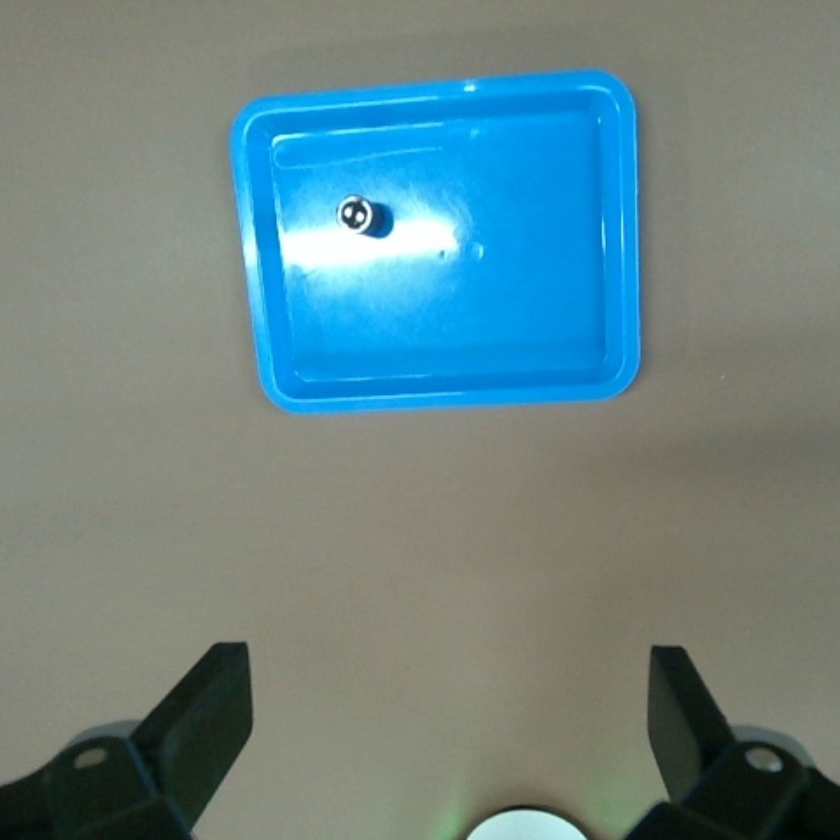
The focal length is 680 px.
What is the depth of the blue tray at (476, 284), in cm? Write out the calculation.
True span ~ 33.2 cm
Edge pixels: (245, 261), (636, 231)
Span in pixels = sqrt((636 - 245)**2 + (261 - 231)**2) = 392 px
Depth = focal length * true span / span in pixels = 680 * 33.2 / 392 = 57.6 cm
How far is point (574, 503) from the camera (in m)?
0.638
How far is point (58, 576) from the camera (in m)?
0.684
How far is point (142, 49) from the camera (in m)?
0.572
